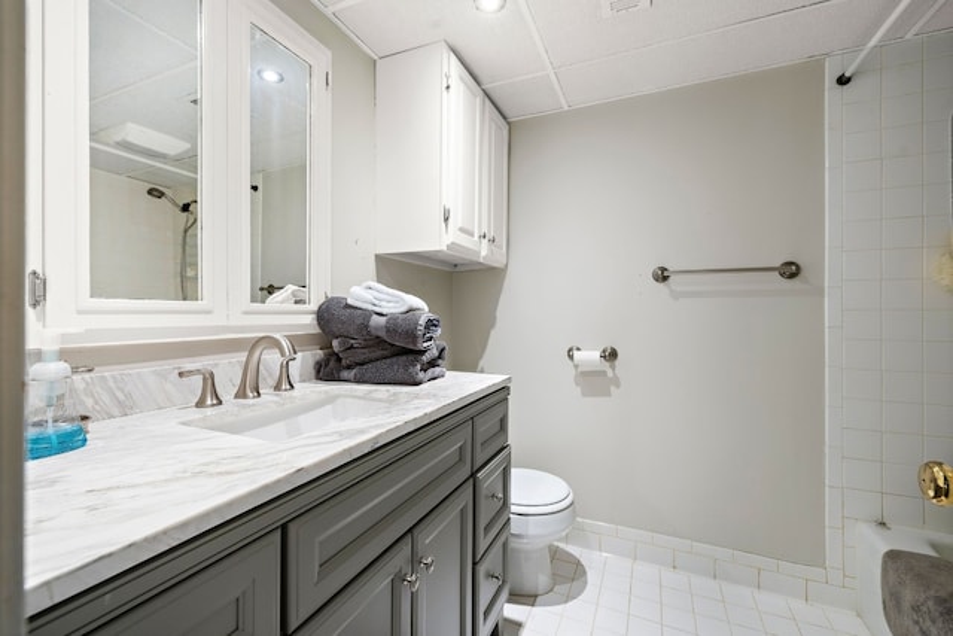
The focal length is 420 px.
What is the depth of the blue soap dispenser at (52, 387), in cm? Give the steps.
Edges: (55, 332), (55, 456)
Real span ≈ 19.8 cm
Apparent span = 456 - 332 = 124 px
Depth = focal length * real span / apparent span = 420 * 19.8 / 124 = 67.1 cm
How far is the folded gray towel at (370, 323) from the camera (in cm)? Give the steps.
Edges: (315, 315), (440, 331)
Real span ≈ 38.6 cm
Apparent span = sqrt((440 - 315)^2 + (331 - 315)^2) = 126 px
Depth = focal length * real span / apparent span = 420 * 38.6 / 126 = 128.7 cm
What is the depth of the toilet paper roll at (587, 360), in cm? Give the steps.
Edges: (572, 363), (607, 364)
Real span ≈ 16.1 cm
Apparent span = sqrt((607 - 572)^2 + (364 - 363)^2) = 35 px
Depth = focal length * real span / apparent span = 420 * 16.1 / 35 = 193.2 cm
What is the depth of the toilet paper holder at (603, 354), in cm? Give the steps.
Edges: (566, 354), (618, 354)
Real span ≈ 23.9 cm
Apparent span = 618 - 566 = 52 px
Depth = focal length * real span / apparent span = 420 * 23.9 / 52 = 193.0 cm
